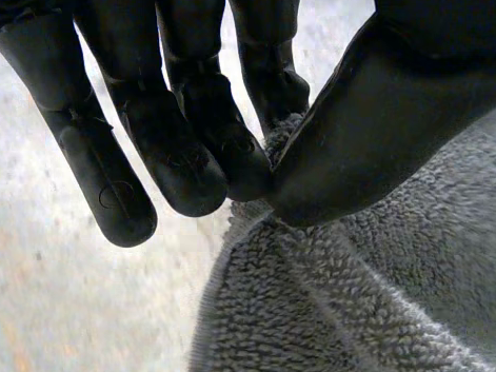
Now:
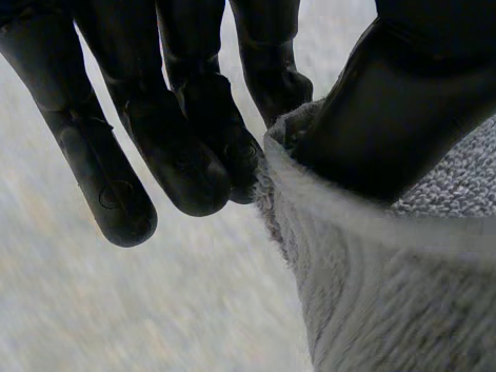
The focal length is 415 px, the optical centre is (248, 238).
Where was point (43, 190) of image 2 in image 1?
out of view
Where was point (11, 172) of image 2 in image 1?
out of view
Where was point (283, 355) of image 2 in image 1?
out of view
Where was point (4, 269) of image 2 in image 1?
out of view
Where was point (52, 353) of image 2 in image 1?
out of view
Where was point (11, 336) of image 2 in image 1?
out of view
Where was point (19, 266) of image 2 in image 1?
out of view
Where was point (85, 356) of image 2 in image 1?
out of view
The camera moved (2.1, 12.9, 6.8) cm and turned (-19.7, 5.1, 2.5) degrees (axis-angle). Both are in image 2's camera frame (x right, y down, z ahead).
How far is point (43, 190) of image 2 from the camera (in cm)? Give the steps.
Match in image 1: out of view, so can't triangulate
Depth by eye ≈ 55.1 cm
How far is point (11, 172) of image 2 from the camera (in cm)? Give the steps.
Match in image 1: out of view, so can't triangulate
Depth by eye ≈ 54.2 cm
